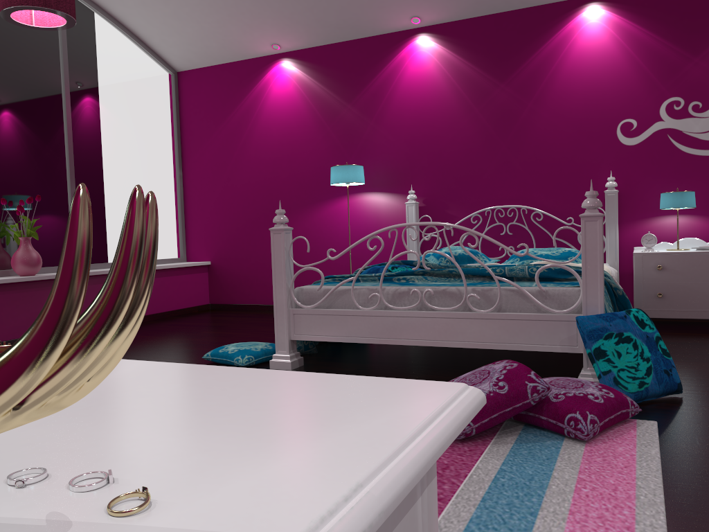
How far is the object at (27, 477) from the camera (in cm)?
33.8
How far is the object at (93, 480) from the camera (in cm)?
32.7
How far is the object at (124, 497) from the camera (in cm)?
29.6
